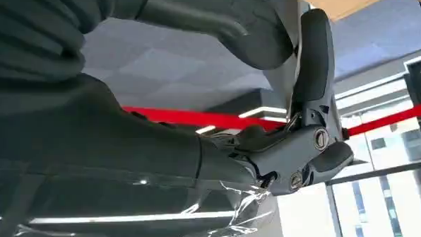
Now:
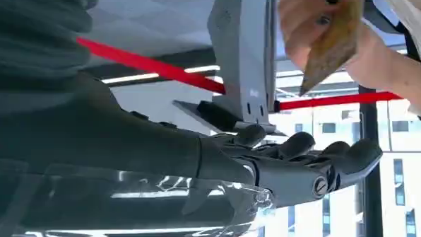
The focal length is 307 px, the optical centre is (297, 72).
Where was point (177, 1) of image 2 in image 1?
[219, 53]
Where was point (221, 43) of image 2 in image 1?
[281, 83]
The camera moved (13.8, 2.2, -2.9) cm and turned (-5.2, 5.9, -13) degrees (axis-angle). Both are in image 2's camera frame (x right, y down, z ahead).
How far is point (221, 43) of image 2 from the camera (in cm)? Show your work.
In image 1: (281, 83)
Lens distortion: small
Without the rotation = (281, 83) rotated by (5.2, -5.9, 13) degrees = (250, 48)
Shift in x = 250 - 221 = 29 px
Pixels from centre = 250 - 297 = -47 px
Depth = (focal length × move right - pixels from centre × move ahead) / shift = (307 × 13.8 - (-47) × (-2.9)) / 29 = (4236.6 - 136.3) / 29 = 4100.3 / 29 = 141.4 cm
